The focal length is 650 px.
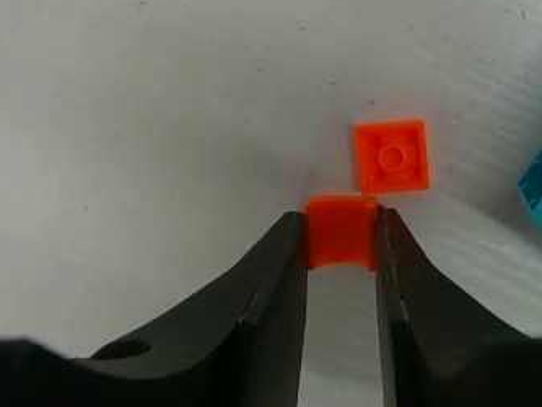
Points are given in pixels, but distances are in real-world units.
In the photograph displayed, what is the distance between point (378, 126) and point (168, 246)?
62 mm

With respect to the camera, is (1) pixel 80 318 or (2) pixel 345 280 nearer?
(2) pixel 345 280

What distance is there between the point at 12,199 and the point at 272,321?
0.111 m

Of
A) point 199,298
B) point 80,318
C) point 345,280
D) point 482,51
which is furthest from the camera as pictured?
point 80,318

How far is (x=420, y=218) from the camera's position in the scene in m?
0.149

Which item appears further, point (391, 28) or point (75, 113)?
point (75, 113)

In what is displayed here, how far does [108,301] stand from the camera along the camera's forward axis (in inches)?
6.96

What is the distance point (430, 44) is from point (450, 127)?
0.77 inches

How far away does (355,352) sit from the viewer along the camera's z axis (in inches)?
6.33

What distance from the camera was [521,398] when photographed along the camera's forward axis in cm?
3.2

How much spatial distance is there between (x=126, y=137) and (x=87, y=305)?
0.046 m

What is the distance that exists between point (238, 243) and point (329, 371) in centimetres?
3.9

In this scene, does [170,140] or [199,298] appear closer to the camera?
[199,298]

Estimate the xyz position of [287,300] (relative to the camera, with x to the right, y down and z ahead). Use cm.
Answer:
(0.3, 1.5, 10.6)

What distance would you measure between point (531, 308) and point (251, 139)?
7.7 centimetres

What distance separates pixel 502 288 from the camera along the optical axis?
0.483 feet

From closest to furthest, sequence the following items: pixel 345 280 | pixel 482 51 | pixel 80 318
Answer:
pixel 482 51
pixel 345 280
pixel 80 318

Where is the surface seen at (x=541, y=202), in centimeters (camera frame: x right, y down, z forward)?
(4.9, 0.0, 11.1)

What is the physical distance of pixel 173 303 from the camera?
0.563 feet

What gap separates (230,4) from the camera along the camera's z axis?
0.151m

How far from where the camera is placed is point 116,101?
0.539 feet

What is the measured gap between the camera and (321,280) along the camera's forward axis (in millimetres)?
160

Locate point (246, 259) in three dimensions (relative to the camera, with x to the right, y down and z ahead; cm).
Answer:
(-0.4, 1.0, 11.4)
